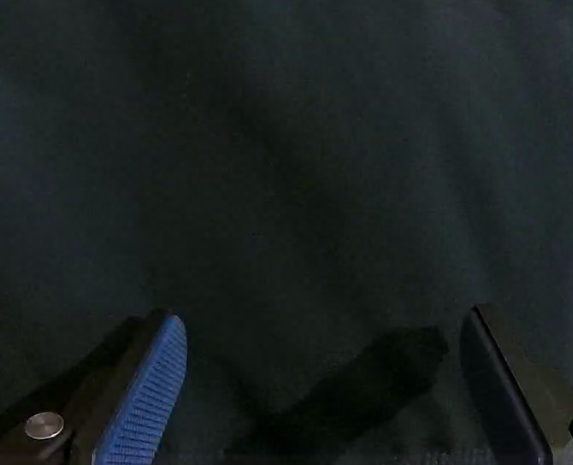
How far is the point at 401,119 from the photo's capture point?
4.82 inches

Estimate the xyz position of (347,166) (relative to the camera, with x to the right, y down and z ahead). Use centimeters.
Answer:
(1.6, -1.7, 11.9)

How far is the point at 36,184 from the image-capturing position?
0.103 m

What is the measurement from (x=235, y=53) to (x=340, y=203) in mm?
47

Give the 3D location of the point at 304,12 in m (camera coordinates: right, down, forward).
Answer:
(0.004, -0.059, 0.116)

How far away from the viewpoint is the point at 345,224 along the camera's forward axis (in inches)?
4.72

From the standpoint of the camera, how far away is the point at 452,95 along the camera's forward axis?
0.127 m

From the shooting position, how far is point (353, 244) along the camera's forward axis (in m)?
0.121

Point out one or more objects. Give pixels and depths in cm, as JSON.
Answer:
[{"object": "large dark navy jacket", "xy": [254, 56], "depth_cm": 11.3}]

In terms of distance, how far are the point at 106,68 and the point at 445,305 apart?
4.38 inches

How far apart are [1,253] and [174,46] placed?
68 millimetres

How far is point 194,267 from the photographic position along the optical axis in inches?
4.42

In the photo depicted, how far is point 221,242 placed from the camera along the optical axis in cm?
11.4

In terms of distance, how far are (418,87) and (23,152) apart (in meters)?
0.107

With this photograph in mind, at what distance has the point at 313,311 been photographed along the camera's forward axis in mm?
119
